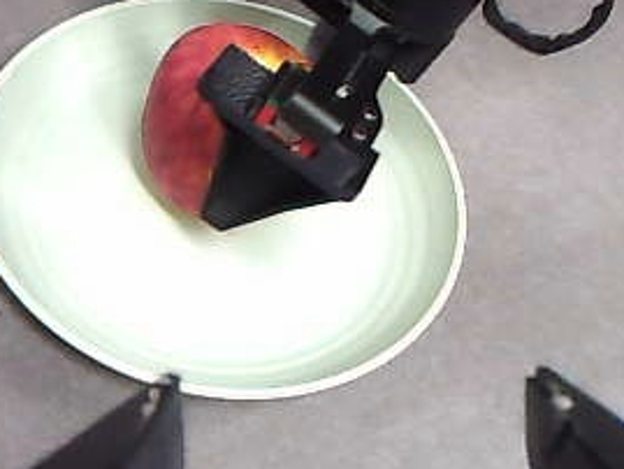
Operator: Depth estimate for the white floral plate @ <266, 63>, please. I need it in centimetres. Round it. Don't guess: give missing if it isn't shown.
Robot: missing
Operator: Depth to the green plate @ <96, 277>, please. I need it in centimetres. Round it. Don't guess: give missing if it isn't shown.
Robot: The distance from the camera to the green plate @ <96, 277> is 41 cm.
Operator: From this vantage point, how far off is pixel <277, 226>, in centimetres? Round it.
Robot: Seen from the camera, pixel <277, 226> lies at a depth of 44 cm.
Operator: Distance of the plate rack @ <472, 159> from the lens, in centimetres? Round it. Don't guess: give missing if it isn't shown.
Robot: missing
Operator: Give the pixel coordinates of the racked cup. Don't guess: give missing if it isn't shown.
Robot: missing
